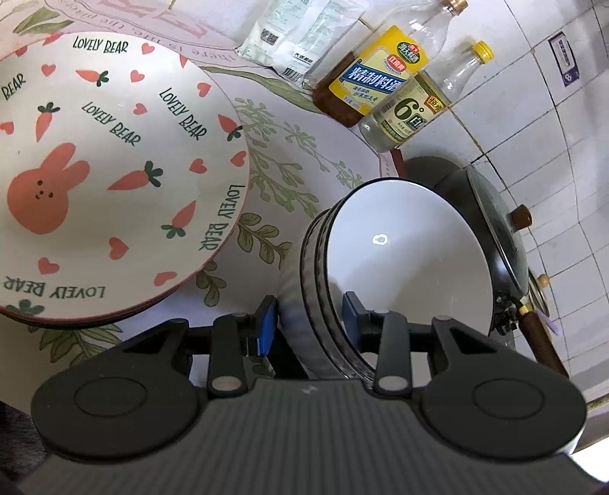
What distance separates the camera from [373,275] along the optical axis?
199mm

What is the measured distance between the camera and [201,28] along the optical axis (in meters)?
0.295

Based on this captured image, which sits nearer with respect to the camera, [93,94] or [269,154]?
[93,94]

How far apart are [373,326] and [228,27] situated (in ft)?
1.364

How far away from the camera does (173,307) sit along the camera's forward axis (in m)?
0.149

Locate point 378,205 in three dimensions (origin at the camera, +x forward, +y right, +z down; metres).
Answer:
(0.183, 0.046, -0.020)

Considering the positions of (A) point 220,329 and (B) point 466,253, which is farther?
(B) point 466,253

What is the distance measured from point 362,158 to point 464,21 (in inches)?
11.02

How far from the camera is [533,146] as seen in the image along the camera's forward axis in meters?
0.456

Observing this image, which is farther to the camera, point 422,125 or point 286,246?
point 422,125

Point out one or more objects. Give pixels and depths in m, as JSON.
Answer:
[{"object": "black lidded pot", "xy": [490, 228], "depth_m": 0.333}]

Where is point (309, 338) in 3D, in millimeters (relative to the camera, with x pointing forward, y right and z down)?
(126, 1, 48)

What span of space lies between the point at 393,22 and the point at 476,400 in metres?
0.405

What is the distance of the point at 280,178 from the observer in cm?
25.9

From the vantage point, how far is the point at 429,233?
18.6 centimetres

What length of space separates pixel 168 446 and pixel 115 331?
0.114m

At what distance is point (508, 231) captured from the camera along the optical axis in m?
0.374

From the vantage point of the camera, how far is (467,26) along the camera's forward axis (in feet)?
0.938
